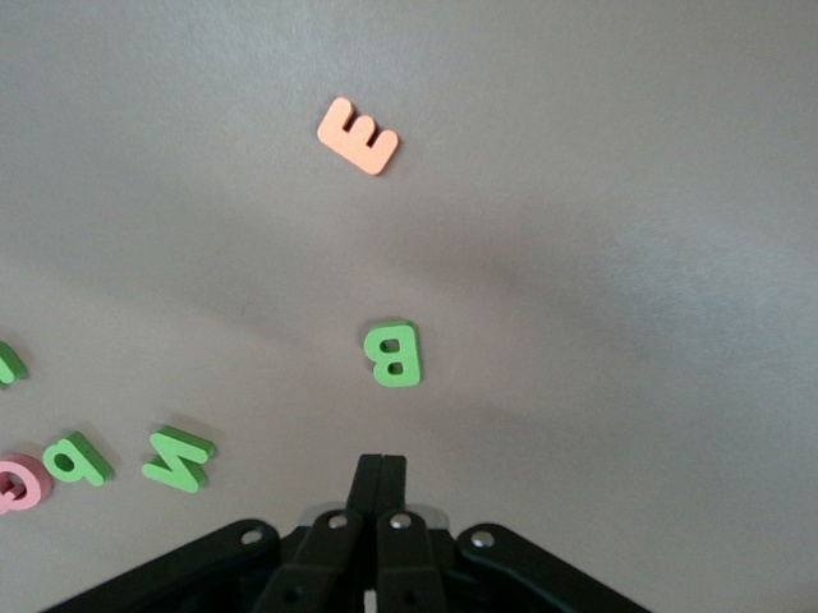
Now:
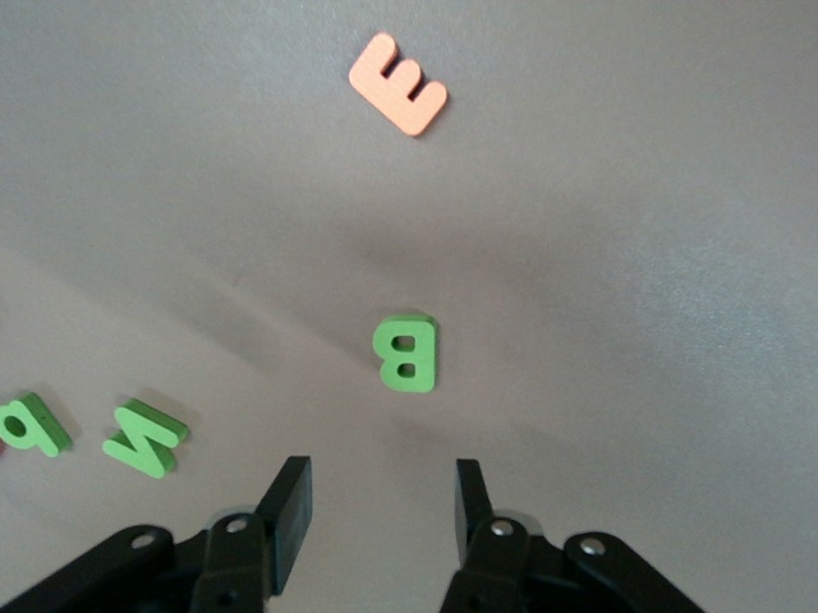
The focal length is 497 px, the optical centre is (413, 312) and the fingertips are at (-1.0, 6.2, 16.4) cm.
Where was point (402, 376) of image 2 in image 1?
[392, 374]
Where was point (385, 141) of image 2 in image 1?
[353, 181]
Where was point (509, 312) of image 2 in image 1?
[475, 309]
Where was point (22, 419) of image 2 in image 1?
[70, 455]
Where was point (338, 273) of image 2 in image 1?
[328, 294]
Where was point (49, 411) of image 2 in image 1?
[91, 446]
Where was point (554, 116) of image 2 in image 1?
[487, 145]
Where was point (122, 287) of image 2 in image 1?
[145, 328]
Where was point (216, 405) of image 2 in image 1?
[237, 421]
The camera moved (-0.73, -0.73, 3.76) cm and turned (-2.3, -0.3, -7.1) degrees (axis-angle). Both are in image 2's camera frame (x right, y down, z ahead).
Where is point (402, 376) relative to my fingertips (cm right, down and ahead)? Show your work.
In image 1: (392, 374)
Lens distortion: small
With the camera's turn undone = (392, 374) rotated by (2.3, 0.3, 7.1) degrees = (388, 351)
Disparity in y = 351 - 376 = -25 px
Pixels from centre = 351 - 312 = 39 px
Depth = (focal length * move down - pixels from centre * move ahead) / disparity = (497 * (-0.73) - 39 * 3.76) / (-25) = (-362.81 - 146.64) / (-25) = -509.45 / (-25) = 20.4 cm
Right of the camera = (x - centre x) * depth / focal length = (402 - 413) * 20.4 / 497 = -0.5 cm
Down from the camera = (y - centre y) * depth / focal length = (376 - 312) * 20.4 / 497 = 2.6 cm
Offset = (right, down, depth) - fingertips = (-0.5, 2.6, 20.4) - (-1.0, 6.2, 16.4) = (0.5, -3.6, 4.0) cm
Between the fingers? no
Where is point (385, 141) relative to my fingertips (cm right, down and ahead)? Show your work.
In image 1: (353, 181)
Lens distortion: small
With the camera's turn undone = (353, 181) rotated by (2.3, 0.3, 7.1) degrees = (373, 153)
Disparity in x = 373 - 385 = -12 px
Pixels from centre = 373 - 413 = -40 px
Depth = (focal length * move right - pixels from centre * move ahead) / disparity = (497 * (-0.73) - (-40) * 3.76) / (-12) = (-362.81 - (-150.4)) / (-12) = -212.41 / (-12) = 17.7 cm
Right of the camera = (x - centre x) * depth / focal length = (385 - 413) * 17.7 / 497 = -1.0 cm
Down from the camera = (y - centre y) * depth / focal length = (141 - 312) * 17.7 / 497 = -6.1 cm
Offset = (right, down, depth) - fingertips = (-1.0, -6.1, 17.7) - (-1.0, 6.2, 16.4) = (0.0, -12.3, 1.3) cm
Between the fingers? no
